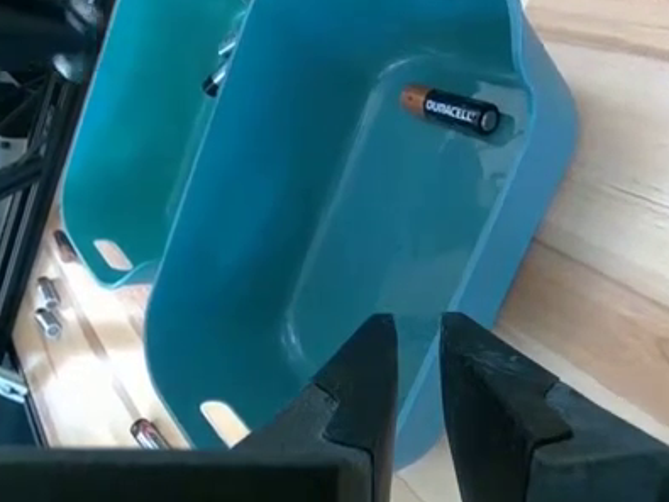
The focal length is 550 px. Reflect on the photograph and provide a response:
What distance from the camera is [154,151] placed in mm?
416

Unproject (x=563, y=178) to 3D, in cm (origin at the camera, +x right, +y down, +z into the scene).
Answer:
(9.0, -2.8, 21.0)

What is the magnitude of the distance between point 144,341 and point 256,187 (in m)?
0.09

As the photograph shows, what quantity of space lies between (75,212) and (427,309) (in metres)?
0.27

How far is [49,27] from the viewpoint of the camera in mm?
288

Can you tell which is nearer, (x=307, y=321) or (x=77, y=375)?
(x=307, y=321)

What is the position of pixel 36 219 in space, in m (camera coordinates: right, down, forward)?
(-0.360, -0.038, 0.681)

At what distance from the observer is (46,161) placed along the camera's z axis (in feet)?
2.17

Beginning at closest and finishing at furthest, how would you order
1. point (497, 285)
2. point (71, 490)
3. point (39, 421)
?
point (71, 490) → point (497, 285) → point (39, 421)

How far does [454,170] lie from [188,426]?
16.1 cm

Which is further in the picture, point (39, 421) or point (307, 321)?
point (39, 421)

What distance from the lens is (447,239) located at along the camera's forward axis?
24.3 cm

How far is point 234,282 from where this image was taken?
29.1 centimetres

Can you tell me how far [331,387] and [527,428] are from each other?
0.03 metres

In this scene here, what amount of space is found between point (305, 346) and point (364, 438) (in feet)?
0.80

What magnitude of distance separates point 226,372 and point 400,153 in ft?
0.46

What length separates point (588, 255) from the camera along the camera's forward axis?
0.652 ft

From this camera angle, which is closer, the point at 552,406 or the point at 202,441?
the point at 552,406

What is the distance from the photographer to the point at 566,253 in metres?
0.20

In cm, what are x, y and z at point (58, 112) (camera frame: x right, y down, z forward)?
(-32.1, -16.1, 65.2)

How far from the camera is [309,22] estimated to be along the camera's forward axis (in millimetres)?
253

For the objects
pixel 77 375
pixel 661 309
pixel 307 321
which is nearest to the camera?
pixel 661 309

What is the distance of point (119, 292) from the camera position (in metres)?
0.50
